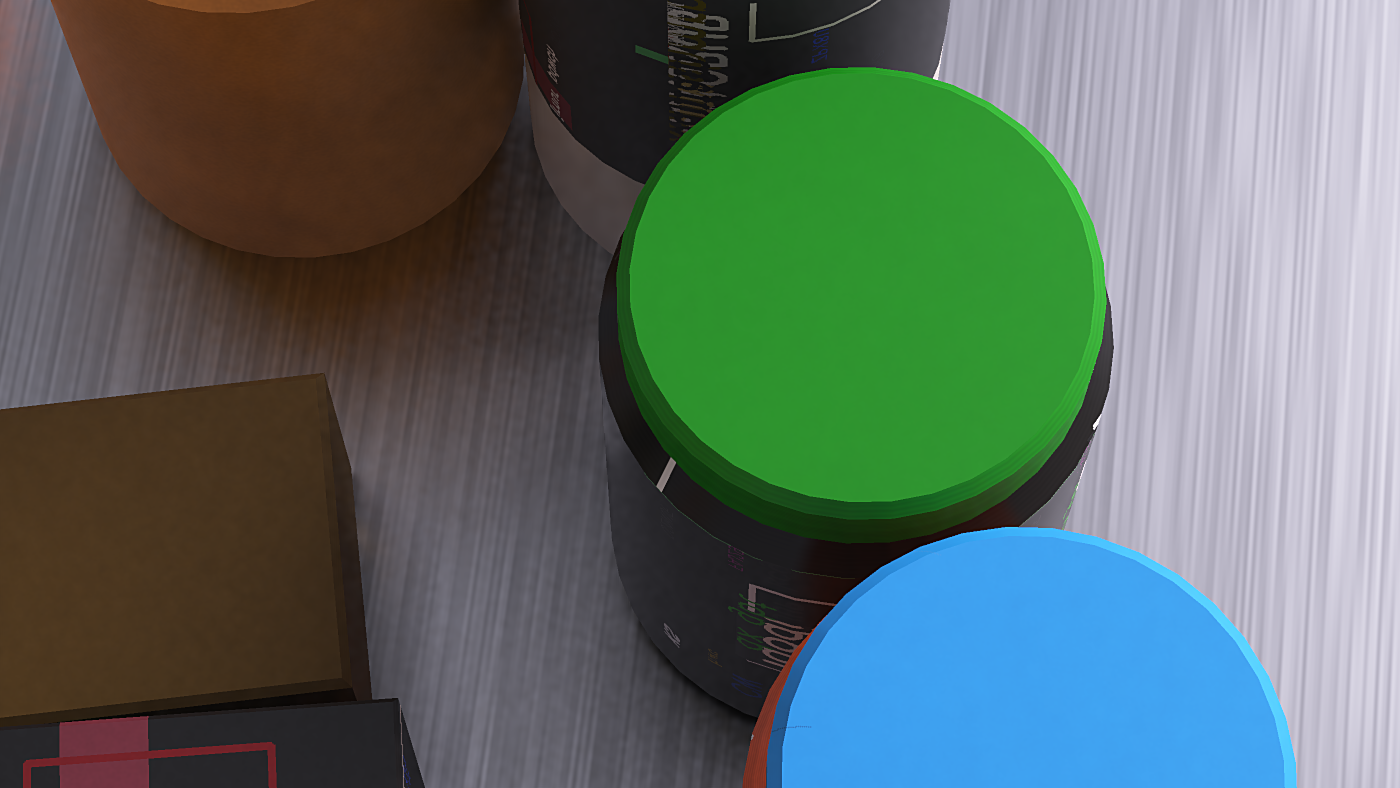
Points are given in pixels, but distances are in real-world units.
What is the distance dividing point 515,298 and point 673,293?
12.7cm

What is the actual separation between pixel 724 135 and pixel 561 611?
0.408 ft

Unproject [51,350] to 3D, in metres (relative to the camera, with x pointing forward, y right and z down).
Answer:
(0.622, -0.119, -0.008)

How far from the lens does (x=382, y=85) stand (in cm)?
57.3

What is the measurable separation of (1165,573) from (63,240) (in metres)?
0.247

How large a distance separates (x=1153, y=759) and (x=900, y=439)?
2.47 inches

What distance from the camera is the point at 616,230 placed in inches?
24.29

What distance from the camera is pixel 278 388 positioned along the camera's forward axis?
565 millimetres

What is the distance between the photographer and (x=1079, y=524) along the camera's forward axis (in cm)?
61.0

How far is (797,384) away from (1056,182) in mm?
51

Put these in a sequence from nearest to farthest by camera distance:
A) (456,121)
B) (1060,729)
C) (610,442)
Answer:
(1060,729)
(610,442)
(456,121)

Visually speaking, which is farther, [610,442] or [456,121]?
[456,121]

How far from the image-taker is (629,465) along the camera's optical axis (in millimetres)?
523

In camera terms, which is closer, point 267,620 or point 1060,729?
point 1060,729

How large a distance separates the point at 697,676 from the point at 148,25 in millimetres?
147

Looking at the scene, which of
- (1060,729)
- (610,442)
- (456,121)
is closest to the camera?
(1060,729)

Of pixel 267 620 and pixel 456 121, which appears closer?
pixel 267 620

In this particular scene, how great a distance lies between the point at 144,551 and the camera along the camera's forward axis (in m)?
0.555

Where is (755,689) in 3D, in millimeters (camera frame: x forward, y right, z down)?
(575, 9, 50)

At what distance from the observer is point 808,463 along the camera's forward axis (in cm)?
49.3

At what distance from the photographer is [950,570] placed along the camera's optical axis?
473 mm

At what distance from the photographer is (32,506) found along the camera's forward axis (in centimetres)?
55.8

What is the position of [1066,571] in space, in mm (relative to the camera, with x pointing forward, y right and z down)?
(473, 51, 25)
